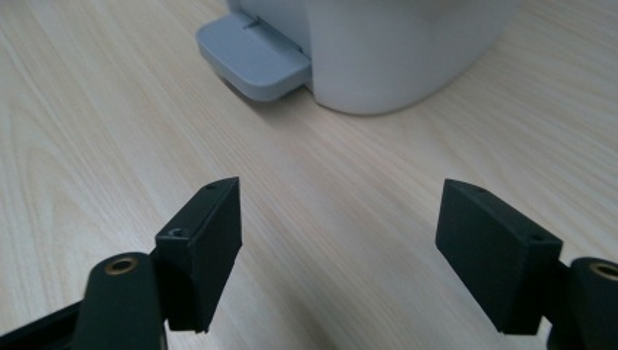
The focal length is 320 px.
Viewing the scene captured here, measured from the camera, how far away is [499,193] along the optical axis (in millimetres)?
164

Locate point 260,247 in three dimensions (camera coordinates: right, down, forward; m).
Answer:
(-0.023, 0.034, 0.149)

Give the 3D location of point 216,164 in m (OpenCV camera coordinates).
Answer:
(-0.050, -0.006, 0.173)

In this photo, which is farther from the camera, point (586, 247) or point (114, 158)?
point (114, 158)

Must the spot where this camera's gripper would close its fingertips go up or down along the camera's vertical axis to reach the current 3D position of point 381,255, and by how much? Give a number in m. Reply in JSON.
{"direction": "down", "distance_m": 0.031}

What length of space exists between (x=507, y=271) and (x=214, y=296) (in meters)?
0.068

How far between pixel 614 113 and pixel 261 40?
0.710 feet

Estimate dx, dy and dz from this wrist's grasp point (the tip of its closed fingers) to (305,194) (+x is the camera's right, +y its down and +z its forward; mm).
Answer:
(-10, 4, 51)

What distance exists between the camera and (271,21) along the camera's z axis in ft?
0.586

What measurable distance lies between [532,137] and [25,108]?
0.305 metres

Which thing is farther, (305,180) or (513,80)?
(513,80)

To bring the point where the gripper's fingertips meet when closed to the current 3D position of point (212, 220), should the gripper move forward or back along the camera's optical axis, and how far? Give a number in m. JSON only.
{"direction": "back", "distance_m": 0.038}

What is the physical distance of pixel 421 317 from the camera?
0.133m

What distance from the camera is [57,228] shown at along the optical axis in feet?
0.505

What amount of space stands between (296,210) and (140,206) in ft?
0.260

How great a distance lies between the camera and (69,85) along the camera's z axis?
20.4 cm

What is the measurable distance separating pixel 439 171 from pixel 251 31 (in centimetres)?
13.3

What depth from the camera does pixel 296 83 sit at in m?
0.169

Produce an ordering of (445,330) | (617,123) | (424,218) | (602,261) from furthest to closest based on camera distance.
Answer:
(617,123) → (424,218) → (445,330) → (602,261)

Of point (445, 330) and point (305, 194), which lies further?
point (305, 194)

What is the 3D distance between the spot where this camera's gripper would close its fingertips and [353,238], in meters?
0.047

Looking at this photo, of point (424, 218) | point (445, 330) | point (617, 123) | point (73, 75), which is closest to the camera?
point (445, 330)

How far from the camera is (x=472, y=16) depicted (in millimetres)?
165

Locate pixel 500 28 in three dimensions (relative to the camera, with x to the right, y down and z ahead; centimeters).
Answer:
(12.9, -9.8, 21.1)

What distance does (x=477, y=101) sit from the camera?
197 mm

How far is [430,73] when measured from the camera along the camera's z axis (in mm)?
174

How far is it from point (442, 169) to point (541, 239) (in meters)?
0.110
